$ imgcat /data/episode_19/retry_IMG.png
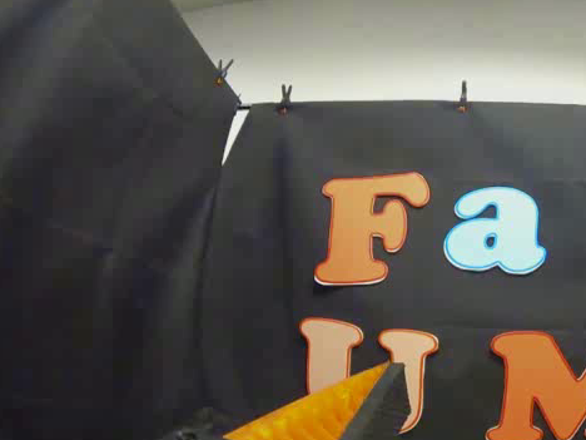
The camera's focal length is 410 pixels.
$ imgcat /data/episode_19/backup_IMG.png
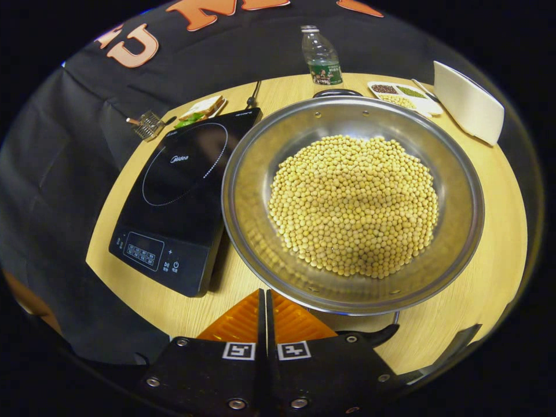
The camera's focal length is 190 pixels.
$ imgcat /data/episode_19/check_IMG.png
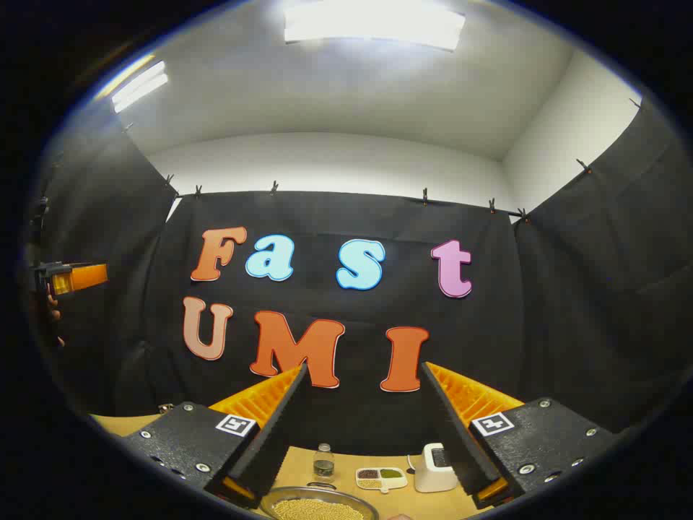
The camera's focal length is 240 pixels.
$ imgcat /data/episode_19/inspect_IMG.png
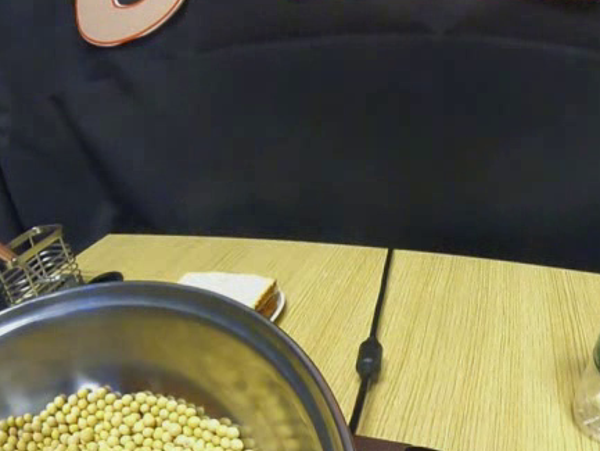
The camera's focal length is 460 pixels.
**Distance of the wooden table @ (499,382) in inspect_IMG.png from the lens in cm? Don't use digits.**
Thirty centimetres

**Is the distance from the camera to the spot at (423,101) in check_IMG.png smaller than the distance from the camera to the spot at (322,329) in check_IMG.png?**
No

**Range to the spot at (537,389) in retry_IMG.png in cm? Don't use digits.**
Sixty-two centimetres

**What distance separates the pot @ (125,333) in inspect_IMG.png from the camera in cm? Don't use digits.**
Twenty-two centimetres

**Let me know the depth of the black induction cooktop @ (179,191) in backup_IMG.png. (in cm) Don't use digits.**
Twenty-three centimetres

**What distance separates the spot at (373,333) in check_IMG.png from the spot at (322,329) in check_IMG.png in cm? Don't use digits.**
Nineteen centimetres

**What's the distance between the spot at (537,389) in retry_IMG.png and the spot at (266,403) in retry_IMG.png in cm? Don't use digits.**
Sixty-three centimetres

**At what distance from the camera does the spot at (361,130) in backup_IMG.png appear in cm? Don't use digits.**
Twenty-two centimetres

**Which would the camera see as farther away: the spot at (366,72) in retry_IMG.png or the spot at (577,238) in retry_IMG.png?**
The spot at (366,72) in retry_IMG.png

